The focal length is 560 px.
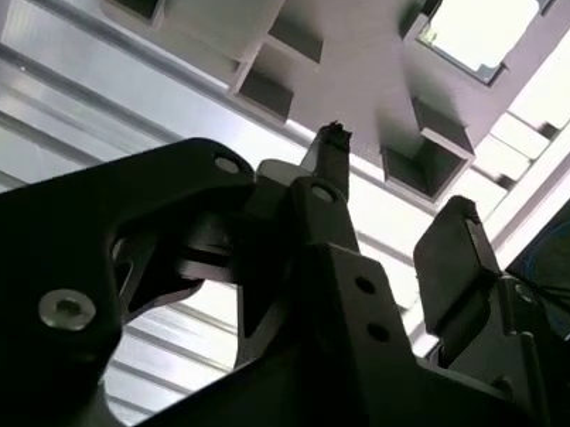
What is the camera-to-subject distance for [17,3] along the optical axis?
308 mm

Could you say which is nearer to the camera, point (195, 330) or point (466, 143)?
point (466, 143)

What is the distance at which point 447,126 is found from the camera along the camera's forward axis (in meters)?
0.297

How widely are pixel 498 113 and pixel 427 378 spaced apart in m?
0.259

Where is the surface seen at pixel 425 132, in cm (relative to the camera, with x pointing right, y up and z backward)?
(7.1, 4.1, -27.8)

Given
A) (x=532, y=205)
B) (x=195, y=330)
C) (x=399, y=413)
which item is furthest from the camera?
(x=195, y=330)

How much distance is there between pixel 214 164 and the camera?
4.45 inches

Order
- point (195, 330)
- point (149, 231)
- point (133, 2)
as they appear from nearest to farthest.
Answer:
1. point (149, 231)
2. point (133, 2)
3. point (195, 330)

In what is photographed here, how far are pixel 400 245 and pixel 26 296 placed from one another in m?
0.312

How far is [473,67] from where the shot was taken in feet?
0.930

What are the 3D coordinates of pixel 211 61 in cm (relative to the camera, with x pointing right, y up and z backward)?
(-3.9, 8.2, -31.2)

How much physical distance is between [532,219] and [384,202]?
0.097 metres

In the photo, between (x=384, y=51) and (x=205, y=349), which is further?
(x=205, y=349)

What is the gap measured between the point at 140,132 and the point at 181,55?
5.4 centimetres

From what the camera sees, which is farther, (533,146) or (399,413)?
(533,146)

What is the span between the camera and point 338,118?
318mm

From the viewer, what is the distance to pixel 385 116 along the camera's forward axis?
0.315 meters

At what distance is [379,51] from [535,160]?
11.8cm

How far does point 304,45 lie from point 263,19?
121mm

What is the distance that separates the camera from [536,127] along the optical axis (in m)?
0.317

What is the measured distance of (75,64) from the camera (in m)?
0.322

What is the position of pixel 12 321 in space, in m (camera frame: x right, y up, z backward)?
(-0.032, -0.013, -0.069)

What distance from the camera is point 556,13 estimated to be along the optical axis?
0.275 m
